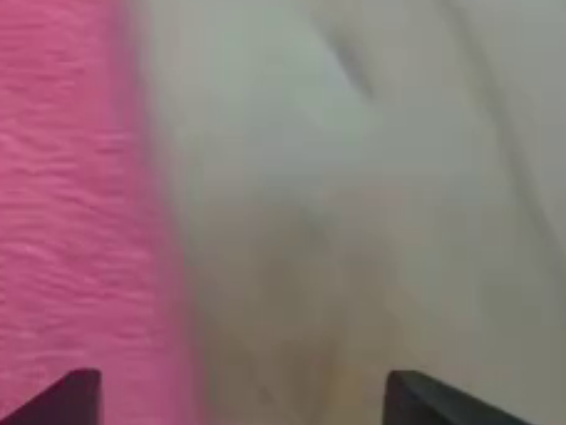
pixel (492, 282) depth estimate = 0.130 meters.
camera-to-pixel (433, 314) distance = 0.129 meters.
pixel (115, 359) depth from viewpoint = 0.123 meters.
